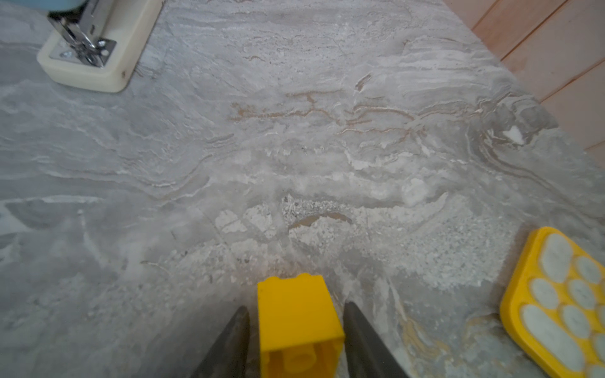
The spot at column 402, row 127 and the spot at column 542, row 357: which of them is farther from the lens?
The spot at column 402, row 127.
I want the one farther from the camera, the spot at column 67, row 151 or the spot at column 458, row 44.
The spot at column 458, row 44.
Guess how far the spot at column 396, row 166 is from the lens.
153 millimetres.
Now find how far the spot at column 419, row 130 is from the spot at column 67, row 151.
230 millimetres.
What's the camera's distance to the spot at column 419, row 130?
170 millimetres.
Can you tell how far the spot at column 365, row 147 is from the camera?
154 millimetres.
